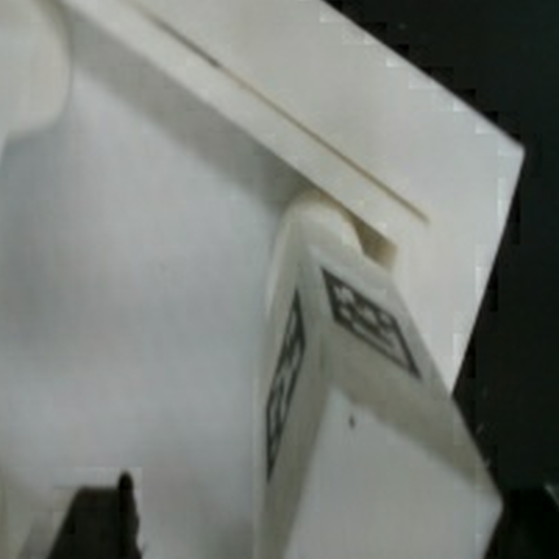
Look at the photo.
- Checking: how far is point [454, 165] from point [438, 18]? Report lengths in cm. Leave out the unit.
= 3.8
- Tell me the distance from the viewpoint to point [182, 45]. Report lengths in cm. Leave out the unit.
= 13.3
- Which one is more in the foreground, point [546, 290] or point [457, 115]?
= point [457, 115]
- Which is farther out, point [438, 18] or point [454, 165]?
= point [438, 18]
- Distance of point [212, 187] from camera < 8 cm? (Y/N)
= N.
